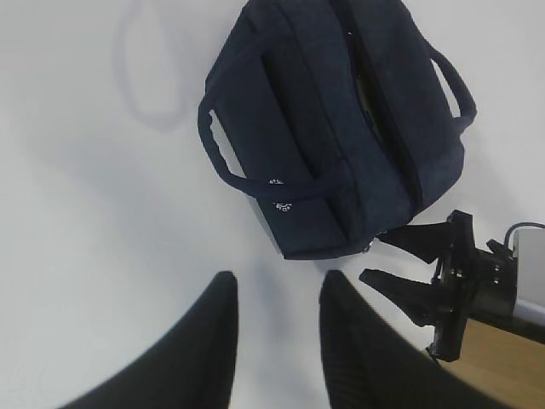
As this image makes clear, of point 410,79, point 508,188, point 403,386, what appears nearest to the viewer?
point 403,386

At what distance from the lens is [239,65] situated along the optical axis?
0.41 metres

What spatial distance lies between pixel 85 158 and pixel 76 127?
3.6 centimetres

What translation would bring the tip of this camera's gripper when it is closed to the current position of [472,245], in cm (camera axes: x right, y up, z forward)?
(16.1, -1.0, 22.7)

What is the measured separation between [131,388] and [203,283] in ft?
1.38

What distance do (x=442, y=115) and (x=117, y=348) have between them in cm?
40.1

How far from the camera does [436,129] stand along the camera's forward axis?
15.58 inches

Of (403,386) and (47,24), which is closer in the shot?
(403,386)

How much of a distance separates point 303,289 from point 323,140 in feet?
0.68

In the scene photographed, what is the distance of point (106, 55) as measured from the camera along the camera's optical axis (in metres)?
0.48

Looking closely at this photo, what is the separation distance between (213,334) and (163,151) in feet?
1.38

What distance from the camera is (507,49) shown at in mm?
626

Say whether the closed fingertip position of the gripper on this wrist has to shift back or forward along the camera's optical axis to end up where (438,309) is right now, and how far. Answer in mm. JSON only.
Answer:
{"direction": "forward", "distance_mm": 213}

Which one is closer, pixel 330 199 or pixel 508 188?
pixel 330 199

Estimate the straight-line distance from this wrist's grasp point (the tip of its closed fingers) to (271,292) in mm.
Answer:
383

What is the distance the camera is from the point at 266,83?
40.9 cm

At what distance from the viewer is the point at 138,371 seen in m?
0.07

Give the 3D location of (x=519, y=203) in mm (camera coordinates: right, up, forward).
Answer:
(349, -18, 596)

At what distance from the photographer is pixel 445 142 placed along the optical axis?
0.40 m

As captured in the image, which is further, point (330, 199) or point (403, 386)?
point (330, 199)

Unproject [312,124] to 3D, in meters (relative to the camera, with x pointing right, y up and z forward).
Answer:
(0.037, 0.060, 0.385)

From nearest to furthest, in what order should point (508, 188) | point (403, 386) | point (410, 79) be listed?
point (403, 386)
point (410, 79)
point (508, 188)

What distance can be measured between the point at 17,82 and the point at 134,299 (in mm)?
263

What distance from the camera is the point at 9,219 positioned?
0.43 m

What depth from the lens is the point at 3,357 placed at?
1.352ft

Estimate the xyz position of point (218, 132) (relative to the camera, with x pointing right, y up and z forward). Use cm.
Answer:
(-6.4, 6.9, 49.5)

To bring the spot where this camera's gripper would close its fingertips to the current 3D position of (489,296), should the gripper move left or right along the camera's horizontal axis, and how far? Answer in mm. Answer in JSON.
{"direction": "right", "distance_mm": 161}
